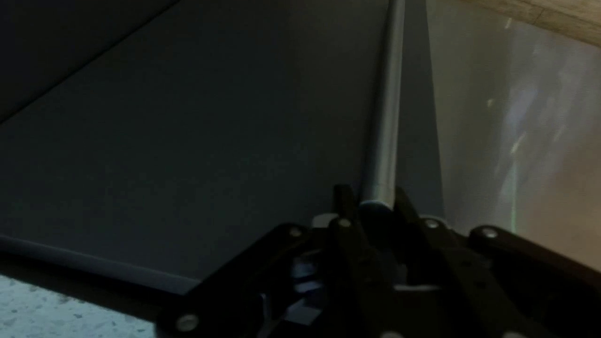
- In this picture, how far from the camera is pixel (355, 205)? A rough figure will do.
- 0.14 m
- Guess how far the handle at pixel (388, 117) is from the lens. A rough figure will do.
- 0.21 m
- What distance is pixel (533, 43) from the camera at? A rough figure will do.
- 0.70 m
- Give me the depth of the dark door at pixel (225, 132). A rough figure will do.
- 0.22 m
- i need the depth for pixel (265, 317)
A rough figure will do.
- 0.10 m
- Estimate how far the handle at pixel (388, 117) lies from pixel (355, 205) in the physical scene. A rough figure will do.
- 0.08 m
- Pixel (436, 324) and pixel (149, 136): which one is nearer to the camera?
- Pixel (436, 324)
